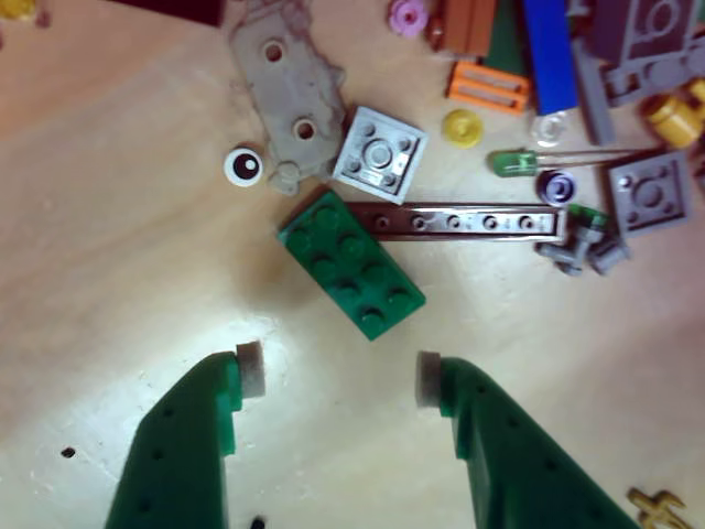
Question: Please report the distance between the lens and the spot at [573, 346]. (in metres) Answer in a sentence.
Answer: The spot at [573, 346] sits 0.098 m from the camera.

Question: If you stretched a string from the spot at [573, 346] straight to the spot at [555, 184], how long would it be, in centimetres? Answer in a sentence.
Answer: The straight-line distance between the spot at [573, 346] and the spot at [555, 184] is 4.2 cm.

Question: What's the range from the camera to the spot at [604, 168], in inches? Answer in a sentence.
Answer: From where the picture was taken, the spot at [604, 168] is about 3.5 in away.

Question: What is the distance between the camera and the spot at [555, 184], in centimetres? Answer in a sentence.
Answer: The spot at [555, 184] has a depth from the camera of 8.8 cm.

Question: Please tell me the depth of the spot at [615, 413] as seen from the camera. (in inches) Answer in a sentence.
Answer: The distance between the lens and the spot at [615, 413] is 4.0 in.

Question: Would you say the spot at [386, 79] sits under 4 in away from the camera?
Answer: Yes.

